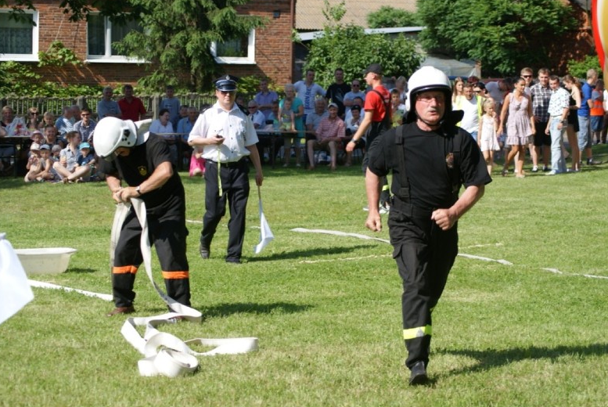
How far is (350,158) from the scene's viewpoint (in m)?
24.5

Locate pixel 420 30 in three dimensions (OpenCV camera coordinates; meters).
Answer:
(6.52, -9.69, 56.82)

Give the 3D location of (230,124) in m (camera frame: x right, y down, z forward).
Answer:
(-0.85, -0.91, 11.77)

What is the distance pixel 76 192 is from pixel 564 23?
108ft

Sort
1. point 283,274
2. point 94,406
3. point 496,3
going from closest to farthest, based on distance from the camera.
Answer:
point 94,406 → point 283,274 → point 496,3

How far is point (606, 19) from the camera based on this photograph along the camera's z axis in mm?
5495

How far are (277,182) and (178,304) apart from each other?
1260cm

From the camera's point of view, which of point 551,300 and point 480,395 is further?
point 551,300

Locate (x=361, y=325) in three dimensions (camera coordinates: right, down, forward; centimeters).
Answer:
(46, 98, 810)

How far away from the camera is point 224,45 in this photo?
36546 millimetres

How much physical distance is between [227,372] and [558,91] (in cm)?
1601

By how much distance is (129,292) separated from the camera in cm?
862

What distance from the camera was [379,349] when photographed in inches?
283

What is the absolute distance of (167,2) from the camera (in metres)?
33.4

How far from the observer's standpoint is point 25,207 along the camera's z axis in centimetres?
1742

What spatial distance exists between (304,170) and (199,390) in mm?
17313

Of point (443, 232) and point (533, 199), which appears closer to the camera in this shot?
point (443, 232)

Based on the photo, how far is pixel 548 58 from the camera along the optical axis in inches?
1876

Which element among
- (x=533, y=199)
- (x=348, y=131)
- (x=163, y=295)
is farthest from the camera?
(x=348, y=131)

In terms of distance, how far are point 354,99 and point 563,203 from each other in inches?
340

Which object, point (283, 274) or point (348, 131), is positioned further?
point (348, 131)

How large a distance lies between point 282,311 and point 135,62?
28.0 m

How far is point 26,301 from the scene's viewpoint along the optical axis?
11.6 ft
